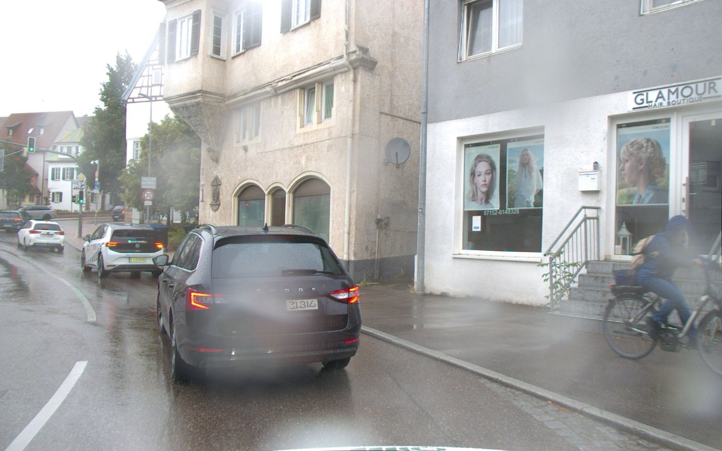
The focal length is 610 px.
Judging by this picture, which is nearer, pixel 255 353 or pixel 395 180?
pixel 255 353

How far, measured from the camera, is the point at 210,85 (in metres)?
20.5

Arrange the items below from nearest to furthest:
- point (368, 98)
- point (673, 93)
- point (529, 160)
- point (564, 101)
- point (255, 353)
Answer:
1. point (255, 353)
2. point (673, 93)
3. point (564, 101)
4. point (529, 160)
5. point (368, 98)

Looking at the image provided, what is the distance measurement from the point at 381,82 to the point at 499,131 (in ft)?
16.2

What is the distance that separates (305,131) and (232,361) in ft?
42.8

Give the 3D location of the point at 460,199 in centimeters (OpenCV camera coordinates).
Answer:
(198, -46, 1289)

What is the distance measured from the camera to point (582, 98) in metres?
10.8

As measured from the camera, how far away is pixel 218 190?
21.9m

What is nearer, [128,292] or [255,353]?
[255,353]

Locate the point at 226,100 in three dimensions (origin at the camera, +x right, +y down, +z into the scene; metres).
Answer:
(-4.85, -4.01, 21.01)

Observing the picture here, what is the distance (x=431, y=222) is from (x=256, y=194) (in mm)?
8533

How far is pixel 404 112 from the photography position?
16.9m

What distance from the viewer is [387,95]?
53.6 ft

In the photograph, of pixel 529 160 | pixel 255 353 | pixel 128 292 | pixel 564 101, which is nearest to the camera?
pixel 255 353

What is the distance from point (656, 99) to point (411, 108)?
8155mm

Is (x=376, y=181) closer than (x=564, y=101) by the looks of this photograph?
No

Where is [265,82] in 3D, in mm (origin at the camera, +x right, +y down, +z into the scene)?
(-3160, -4137, 18917)

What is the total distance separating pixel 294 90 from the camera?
59.4 ft

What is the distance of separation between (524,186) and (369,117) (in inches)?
211

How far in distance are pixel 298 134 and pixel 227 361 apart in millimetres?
13377

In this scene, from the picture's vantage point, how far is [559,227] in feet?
36.2

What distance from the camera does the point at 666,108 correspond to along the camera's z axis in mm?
9813

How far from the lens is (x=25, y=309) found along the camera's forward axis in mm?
11019
